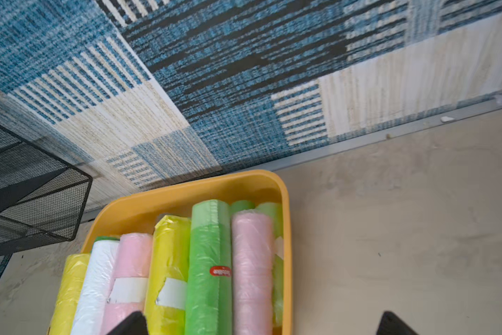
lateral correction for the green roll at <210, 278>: left
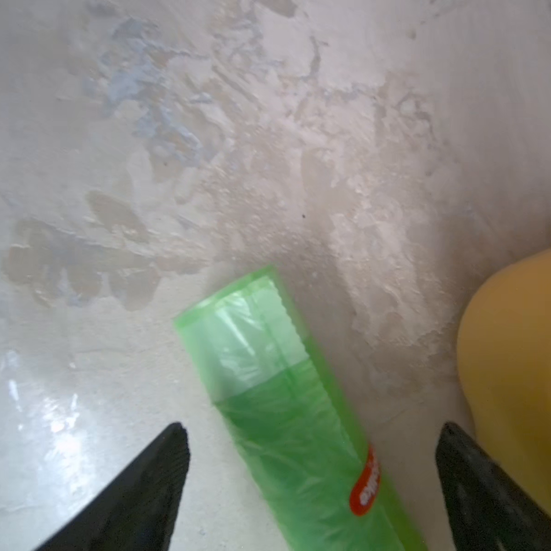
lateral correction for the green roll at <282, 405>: left
